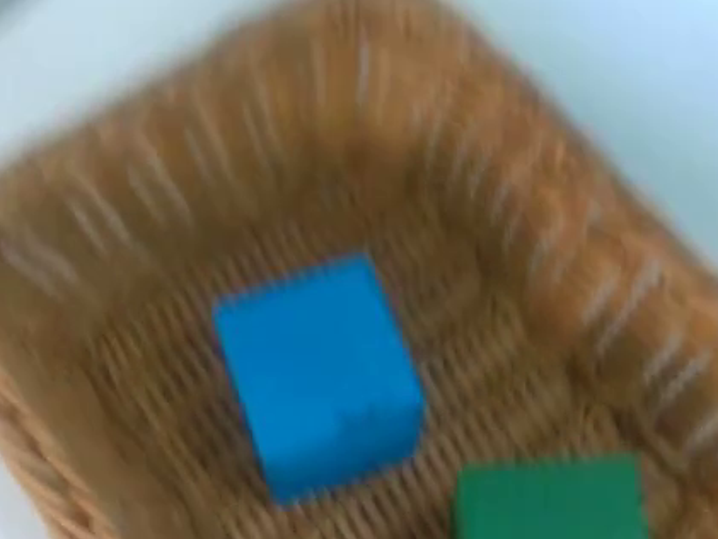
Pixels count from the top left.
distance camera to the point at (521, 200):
351 mm.
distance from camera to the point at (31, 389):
308 mm.
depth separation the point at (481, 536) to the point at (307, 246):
97 mm.
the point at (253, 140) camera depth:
368 mm.
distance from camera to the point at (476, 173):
363 mm.
